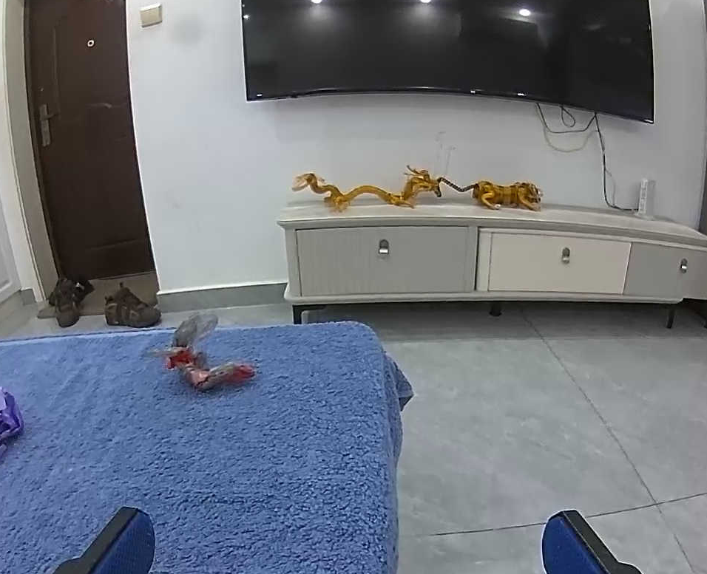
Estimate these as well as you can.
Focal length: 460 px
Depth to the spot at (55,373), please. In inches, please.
17.7 in
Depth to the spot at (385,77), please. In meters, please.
1.490 m
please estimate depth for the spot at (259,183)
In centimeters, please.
167.4 cm
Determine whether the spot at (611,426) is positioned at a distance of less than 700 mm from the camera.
no
